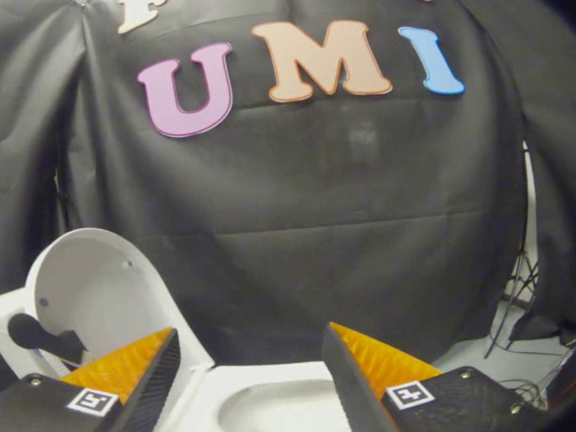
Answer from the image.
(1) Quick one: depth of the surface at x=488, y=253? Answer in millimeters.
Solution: Somewhere near 716 millimeters.
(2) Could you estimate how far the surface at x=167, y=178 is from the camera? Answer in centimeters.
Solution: I'd estimate 75.3 centimeters.
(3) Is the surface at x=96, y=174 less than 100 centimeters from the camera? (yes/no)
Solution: yes
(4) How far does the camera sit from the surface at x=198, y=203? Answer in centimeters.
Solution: Roughly 75.5 centimeters.
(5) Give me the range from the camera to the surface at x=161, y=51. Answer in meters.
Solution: 0.701 meters or so.
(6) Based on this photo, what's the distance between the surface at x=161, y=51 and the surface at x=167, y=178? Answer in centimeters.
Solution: roughly 51.6 centimeters
